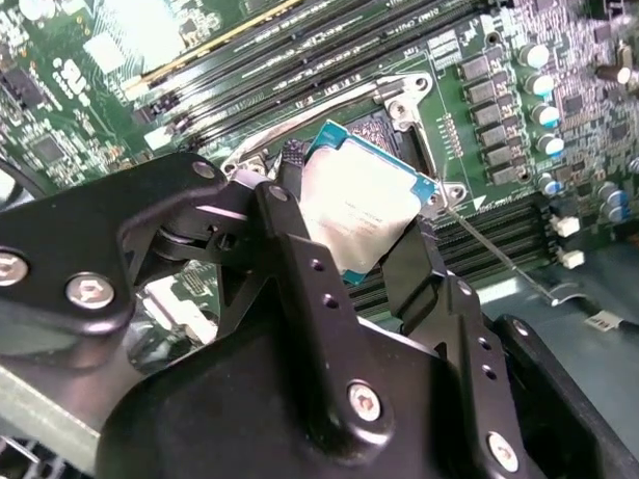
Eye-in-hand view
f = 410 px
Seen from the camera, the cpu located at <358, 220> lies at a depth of 0.145 m.
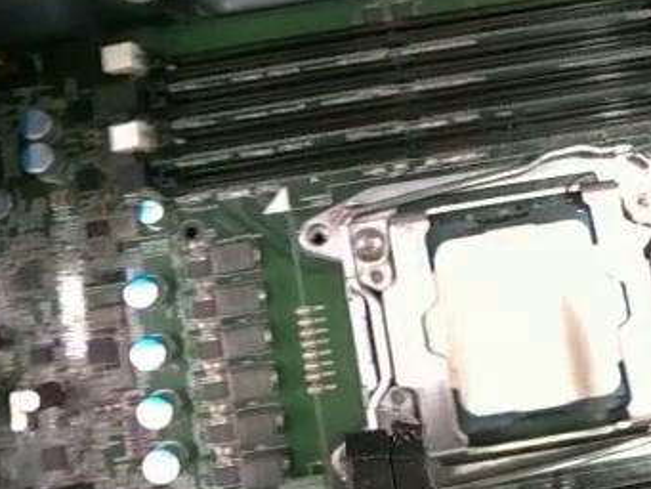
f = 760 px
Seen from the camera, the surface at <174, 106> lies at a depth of 0.194 m.
